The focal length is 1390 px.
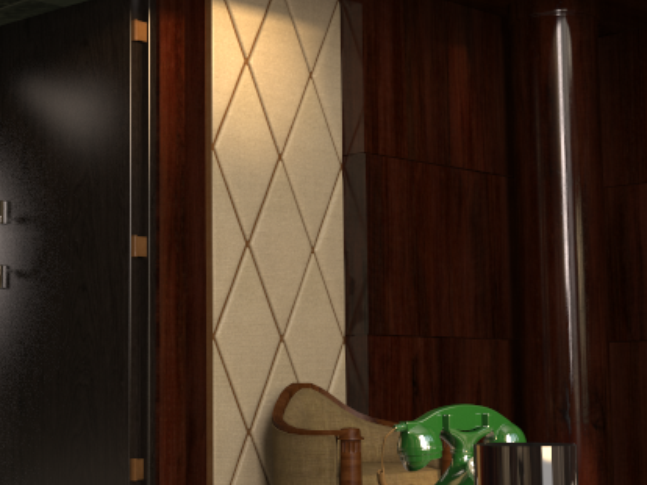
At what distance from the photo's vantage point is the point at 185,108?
4.38 metres

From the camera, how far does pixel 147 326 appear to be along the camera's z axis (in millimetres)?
4231

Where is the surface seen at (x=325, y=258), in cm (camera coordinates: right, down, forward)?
(1, 5, 461)

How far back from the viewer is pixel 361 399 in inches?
181

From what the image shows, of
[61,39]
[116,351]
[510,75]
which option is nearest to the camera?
[116,351]

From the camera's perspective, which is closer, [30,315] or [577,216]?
[30,315]

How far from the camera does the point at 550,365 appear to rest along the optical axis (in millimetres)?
4888

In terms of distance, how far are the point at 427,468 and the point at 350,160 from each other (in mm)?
1087

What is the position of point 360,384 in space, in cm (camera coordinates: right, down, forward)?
(12, 47, 461)

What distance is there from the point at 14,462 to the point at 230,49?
1.52 metres

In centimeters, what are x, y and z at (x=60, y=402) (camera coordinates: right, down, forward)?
(-84, 51, 438)

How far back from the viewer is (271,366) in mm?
4405

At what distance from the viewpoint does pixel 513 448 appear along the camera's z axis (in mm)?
1281

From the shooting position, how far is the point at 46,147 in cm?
451

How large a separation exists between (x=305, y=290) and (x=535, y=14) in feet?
4.44

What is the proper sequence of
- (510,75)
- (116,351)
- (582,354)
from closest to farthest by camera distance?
(116,351)
(582,354)
(510,75)

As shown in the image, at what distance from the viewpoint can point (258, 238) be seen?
4.39 meters

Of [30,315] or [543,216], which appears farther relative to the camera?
[543,216]

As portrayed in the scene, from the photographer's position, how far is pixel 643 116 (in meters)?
5.50

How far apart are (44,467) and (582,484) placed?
1.83 m

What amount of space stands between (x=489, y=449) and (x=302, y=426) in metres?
2.97

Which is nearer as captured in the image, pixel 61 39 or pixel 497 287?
pixel 61 39

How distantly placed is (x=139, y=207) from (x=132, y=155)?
0.16 meters
